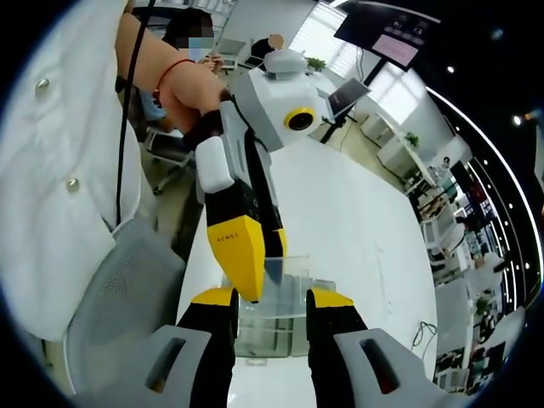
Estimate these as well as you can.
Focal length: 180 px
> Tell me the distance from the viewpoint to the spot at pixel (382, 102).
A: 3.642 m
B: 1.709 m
A
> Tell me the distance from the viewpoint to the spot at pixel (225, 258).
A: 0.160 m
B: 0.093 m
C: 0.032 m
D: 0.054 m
B
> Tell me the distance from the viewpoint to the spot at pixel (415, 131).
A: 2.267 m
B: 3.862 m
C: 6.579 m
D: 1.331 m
B
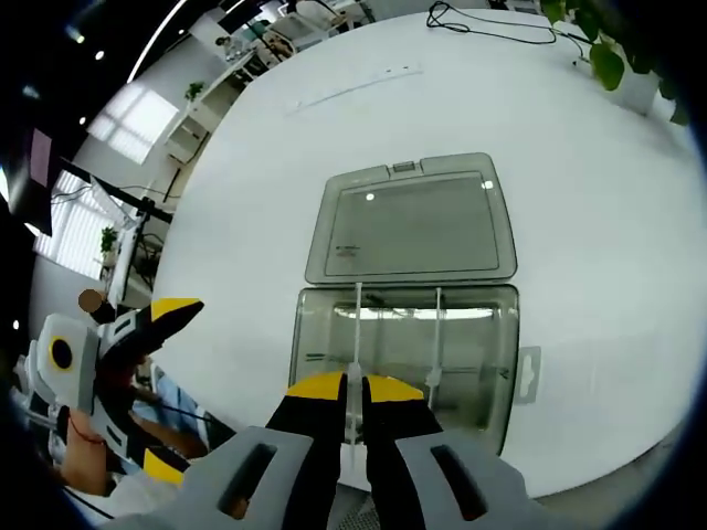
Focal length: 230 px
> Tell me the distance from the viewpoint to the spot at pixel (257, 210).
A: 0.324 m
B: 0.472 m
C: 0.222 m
A
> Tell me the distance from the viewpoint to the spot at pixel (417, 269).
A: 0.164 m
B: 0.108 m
A
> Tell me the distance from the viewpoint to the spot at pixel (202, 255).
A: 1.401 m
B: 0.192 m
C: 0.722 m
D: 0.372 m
D
